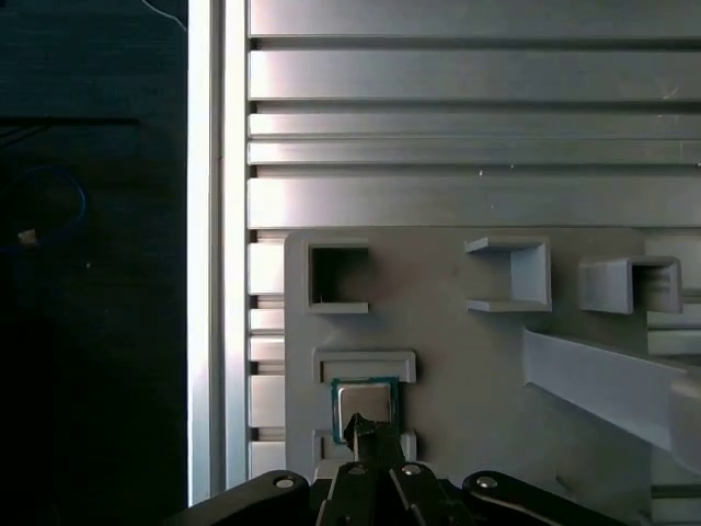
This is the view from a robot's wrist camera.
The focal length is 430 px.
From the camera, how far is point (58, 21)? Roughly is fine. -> Roughly 113 cm.
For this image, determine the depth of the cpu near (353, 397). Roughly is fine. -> Roughly 24 cm.
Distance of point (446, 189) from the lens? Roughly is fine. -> Roughly 27 cm.
